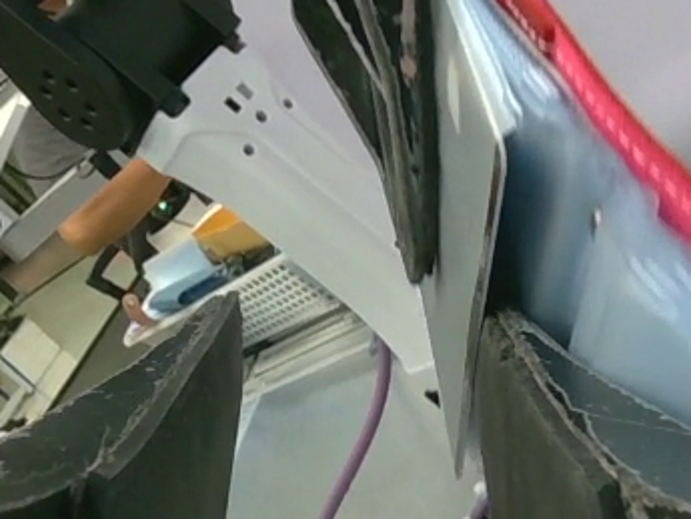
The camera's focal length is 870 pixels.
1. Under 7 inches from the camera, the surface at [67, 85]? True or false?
false
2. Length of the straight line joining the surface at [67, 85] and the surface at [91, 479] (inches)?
Approximately 13.6 inches.
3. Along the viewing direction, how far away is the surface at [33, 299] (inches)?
Maybe 202.8 inches.
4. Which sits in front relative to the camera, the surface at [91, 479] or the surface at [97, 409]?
The surface at [91, 479].
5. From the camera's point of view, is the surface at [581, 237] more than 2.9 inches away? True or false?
true
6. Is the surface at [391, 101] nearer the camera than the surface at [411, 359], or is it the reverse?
That would be the surface at [391, 101].
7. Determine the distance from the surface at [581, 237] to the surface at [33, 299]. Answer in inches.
Around 211.8 inches, point to point.
